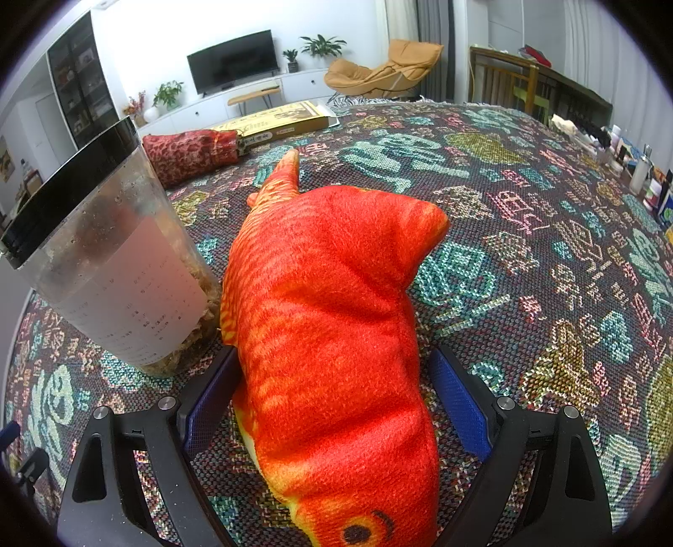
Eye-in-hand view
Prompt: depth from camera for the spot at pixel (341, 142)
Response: ~0.269 m

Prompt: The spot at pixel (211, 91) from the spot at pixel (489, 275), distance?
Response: ~2.865 m

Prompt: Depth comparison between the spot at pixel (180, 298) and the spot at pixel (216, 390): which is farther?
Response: the spot at pixel (180, 298)

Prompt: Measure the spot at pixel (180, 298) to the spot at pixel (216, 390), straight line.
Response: ~0.046 m

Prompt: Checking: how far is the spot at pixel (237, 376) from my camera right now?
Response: ~0.094 m

